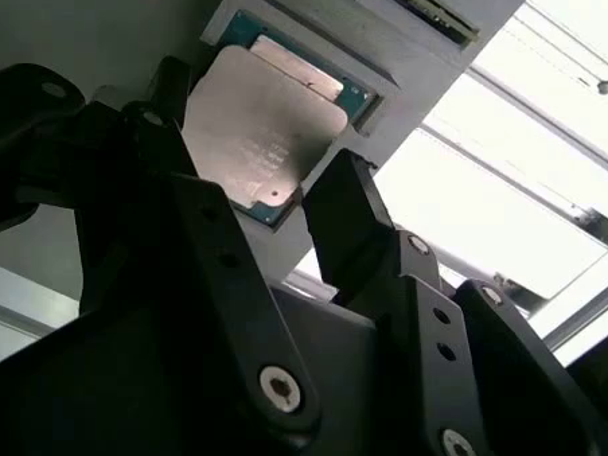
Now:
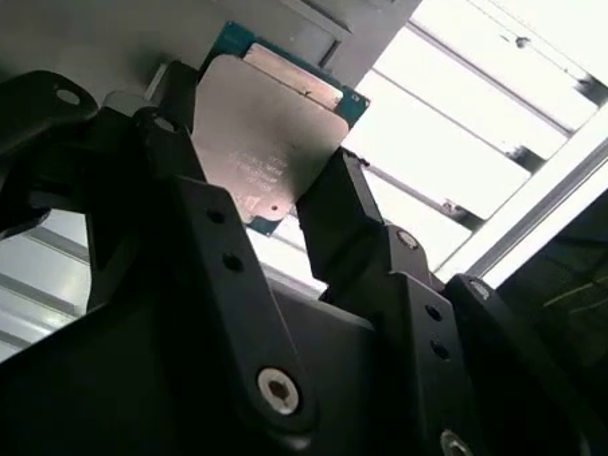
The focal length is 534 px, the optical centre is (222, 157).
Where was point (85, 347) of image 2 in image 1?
on the gripper
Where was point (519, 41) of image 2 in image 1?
[603, 85]
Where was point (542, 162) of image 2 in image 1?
out of view
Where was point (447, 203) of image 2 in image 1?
[497, 276]
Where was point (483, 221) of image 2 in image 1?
[545, 300]
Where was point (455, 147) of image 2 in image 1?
[516, 215]
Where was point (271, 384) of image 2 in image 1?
on the gripper
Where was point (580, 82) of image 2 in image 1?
out of view
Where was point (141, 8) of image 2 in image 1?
[121, 51]
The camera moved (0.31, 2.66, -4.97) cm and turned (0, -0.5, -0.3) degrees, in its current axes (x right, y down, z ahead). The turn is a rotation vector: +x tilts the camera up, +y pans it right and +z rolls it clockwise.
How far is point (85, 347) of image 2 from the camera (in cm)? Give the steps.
In image 1: it moves with the camera, so can't triangulate
Depth ≈ 6.6 cm
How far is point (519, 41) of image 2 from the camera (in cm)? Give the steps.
In image 1: (603, 85)
Lens distortion: small
Without the rotation = (603, 85) rotated by (0, 0.5, 0.3) degrees = (610, 87)
Disparity in x = 610 - 519 = 91 px
Pixels from centre = 610 - 222 = 388 px
Depth = (focal length · move right - pixels from centre · move ahead) / disparity = (534 · 0.31 - 388 · (-4.97)) / 91 = (165.54 - (-1928.36)) / 91 = 2093.9 / 91 = 23.0 cm
